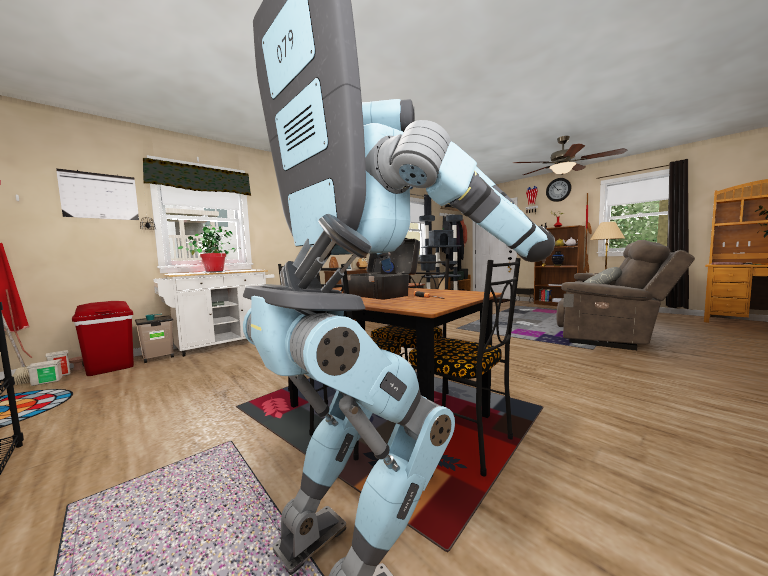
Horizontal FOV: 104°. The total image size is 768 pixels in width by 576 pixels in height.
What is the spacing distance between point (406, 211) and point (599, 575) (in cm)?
122.6

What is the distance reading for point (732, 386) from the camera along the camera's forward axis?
2.114m

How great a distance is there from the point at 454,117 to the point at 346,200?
3.124 m

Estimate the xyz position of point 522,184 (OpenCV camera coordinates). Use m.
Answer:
(2.746, -2.052, 5.992)

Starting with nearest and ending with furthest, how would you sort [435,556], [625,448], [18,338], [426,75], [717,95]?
1. [435,556]
2. [625,448]
3. [426,75]
4. [18,338]
5. [717,95]

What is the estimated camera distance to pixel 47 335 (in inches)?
110.73

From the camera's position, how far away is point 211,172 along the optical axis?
3.570 m

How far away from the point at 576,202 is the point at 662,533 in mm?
5472

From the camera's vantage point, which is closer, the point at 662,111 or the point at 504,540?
the point at 504,540

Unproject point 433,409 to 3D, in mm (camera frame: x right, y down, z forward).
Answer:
(146, 359, 893)

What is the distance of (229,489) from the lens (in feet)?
4.247

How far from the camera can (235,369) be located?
2.752m

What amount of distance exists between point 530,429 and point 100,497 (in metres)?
2.048

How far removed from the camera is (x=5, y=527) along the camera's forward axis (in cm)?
114.5

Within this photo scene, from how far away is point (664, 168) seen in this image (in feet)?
14.642

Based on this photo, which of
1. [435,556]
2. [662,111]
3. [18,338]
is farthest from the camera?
[662,111]

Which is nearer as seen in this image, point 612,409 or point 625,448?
point 625,448

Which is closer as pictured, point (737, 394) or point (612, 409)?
point (612, 409)

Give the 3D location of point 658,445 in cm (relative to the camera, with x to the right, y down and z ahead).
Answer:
(136.7, 78.4, 150.4)

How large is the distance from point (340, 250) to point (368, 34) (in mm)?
1929

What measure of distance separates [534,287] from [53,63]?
6505mm

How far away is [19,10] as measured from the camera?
1725 millimetres

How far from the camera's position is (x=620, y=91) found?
110.62 inches
